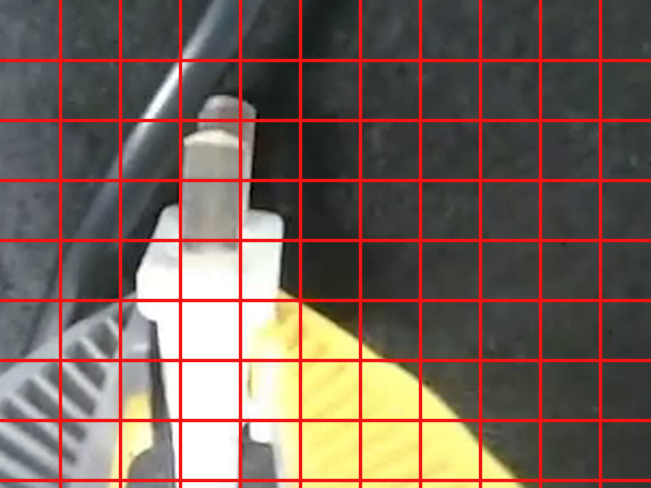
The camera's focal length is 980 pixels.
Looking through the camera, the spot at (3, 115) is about 11.7 centimeters away.
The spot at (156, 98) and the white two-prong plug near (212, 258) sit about 2.0 centimeters from each other.
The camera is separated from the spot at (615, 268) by 13.1 centimeters.
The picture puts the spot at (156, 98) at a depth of 11.1 centimeters.
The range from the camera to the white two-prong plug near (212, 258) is 10.6 centimeters.
